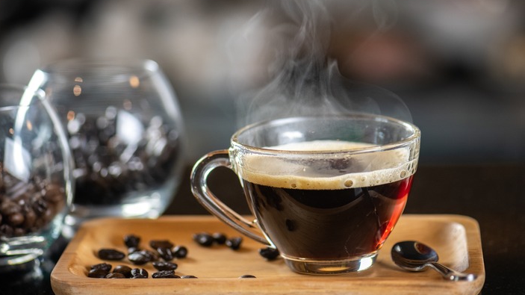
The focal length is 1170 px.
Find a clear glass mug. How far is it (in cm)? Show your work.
Pixel: (317, 186)
Endpoints: (193, 193), (411, 181)
Apparent size = √((411 − 193)² + (193 − 181)²) = 218 px
Physical size ≈ 9.7 cm
Depth = focal length × physical size / apparent size = 1170 × 9.7 / 218 = 52.1 cm
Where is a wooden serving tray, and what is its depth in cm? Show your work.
Pixel: (269, 274)
Endpoints: (54, 268), (484, 268)
Apparent size = 484 − 54 = 430 px
Physical size ≈ 18.7 cm
Depth = focal length × physical size / apparent size = 1170 × 18.7 / 430 = 50.9 cm
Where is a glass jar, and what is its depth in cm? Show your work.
Pixel: (118, 136)
Endpoints: (91, 61), (146, 216)
Apparent size = √((146 − 91)² + (216 − 61)²) = 164 px
Physical size ≈ 9.2 cm
Depth = focal length × physical size / apparent size = 1170 × 9.2 / 164 = 65.6 cm
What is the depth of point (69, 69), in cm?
66.3
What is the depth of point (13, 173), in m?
0.561
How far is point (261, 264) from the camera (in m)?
0.557
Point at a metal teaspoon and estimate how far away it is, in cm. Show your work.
Pixel: (423, 259)
Endpoints: (391, 248), (473, 279)
Apparent size = √((473 − 391)² + (279 − 248)²) = 88 px
Physical size ≈ 4.0 cm
Depth = focal length × physical size / apparent size = 1170 × 4.0 / 88 = 53.2 cm
